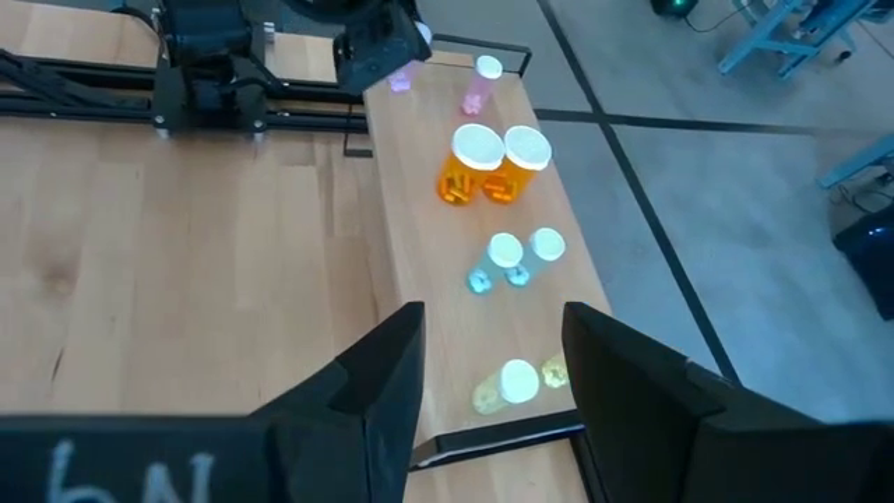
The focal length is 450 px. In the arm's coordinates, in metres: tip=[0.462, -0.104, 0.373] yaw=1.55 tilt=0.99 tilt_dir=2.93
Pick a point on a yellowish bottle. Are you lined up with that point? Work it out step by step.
Yellowish bottle: at (510, 386)
Where the gripper would land, going straight down: (341, 493)
Offset right in the image ≈ 0.083 m
Offset up in the image ≈ 0.044 m
Image right, in the arm's axes = (cos(yaw), sin(yaw)) = (cos(1.55), sin(1.55)) = (0.021, 1.000)
Image up, in the arm's axes = (-sin(yaw), cos(yaw)) = (-1.000, 0.021)
Move = offset right × image right + offset up × image up = 0.083 × (0.021, 1.000) + 0.044 × (-1.000, 0.021) = (-0.042, 0.084) m
Goal = tip + move = (0.462, -0.104) + (-0.042, 0.084) = (0.420, -0.020) m
Length of the move = √((-0.042)² + 0.084²) = 0.094 m
Lined up (within 0.02 m)? 0.094 ≥ 0.02, so no
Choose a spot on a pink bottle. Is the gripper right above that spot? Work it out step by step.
Pink bottle: at (489, 69)
Where the gripper would land, going straight down: (341, 493)
Offset right in the image ≈ 0.080 m
Offset up in the image ≈ 0.358 m
Image right, in the arm's axes = (cos(yaw), sin(yaw)) = (cos(1.55), sin(1.55)) = (0.021, 1.000)
Image up, in the arm's axes = (-sin(yaw), cos(yaw)) = (-1.000, 0.021)
Move = offset right × image right + offset up × image up = 0.080 × (0.021, 1.000) + 0.358 × (-1.000, 0.021) = (-0.356, 0.088) m
Goal = tip + move = (0.462, -0.104) + (-0.356, 0.088) = (0.106, -0.016) m
Length of the move = √((-0.356)² + 0.088²) = 0.367 m
Lined up (within 0.02 m)? 0.367 ≥ 0.02, so no
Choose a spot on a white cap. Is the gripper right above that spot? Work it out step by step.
White cap: at (528, 148)
Where the gripper would land, going straight down: (341, 493)
Offset right in the image ≈ 0.112 m
Offset up in the image ≈ 0.254 m
Image right, in the arm's axes = (cos(yaw), sin(yaw)) = (cos(1.55), sin(1.55)) = (0.021, 1.000)
Image up, in the arm's axes = (-sin(yaw), cos(yaw)) = (-1.000, 0.021)
Move = offset right × image right + offset up × image up = 0.112 × (0.021, 1.000) + 0.254 × (-1.000, 0.021) = (-0.252, 0.117) m
Goal = tip + move = (0.462, -0.104) + (-0.252, 0.117) = (0.210, 0.013) m
Length of the move = √((-0.252)² + 0.117²) = 0.278 m
Lined up (within 0.02 m)? 0.278 ≥ 0.02, so no
